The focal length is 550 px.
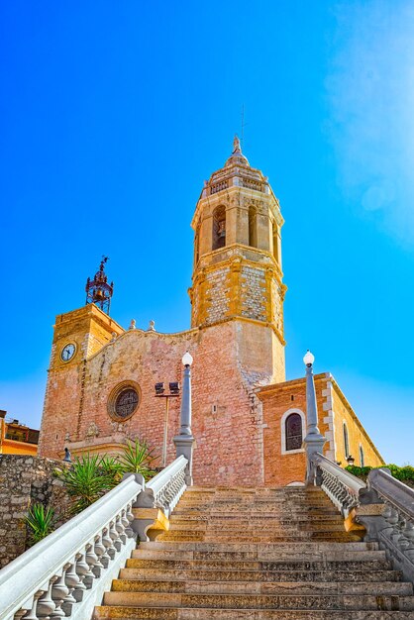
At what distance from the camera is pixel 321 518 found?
8.05 m

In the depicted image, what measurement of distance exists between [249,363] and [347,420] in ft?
14.4

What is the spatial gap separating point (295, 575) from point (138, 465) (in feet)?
27.8

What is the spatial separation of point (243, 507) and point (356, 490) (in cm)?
207

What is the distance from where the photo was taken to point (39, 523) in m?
11.6

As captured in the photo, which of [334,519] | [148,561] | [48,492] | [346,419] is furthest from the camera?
[346,419]

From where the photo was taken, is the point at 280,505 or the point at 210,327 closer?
the point at 280,505

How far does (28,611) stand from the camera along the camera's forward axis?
372cm

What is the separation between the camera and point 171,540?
718cm

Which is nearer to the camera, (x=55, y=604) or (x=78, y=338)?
(x=55, y=604)

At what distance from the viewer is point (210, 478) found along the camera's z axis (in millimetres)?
20000

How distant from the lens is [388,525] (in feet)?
21.4

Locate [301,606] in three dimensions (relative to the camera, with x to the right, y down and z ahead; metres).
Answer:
(0.87, 2.73, 5.06)

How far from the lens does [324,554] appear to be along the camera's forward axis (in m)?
6.23

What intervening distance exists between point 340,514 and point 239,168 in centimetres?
2128

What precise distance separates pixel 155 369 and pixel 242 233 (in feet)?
23.7

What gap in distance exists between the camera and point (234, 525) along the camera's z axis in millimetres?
7668

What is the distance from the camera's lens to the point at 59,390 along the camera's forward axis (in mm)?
27266

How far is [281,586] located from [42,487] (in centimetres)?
864

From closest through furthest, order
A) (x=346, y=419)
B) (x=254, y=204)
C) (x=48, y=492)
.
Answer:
(x=48, y=492) → (x=346, y=419) → (x=254, y=204)

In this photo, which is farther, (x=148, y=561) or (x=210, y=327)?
(x=210, y=327)

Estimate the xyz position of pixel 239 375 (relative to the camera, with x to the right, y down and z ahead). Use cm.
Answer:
(124, 254, 2122)

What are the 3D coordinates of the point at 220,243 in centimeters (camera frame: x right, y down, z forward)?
(63, -313, 2570)
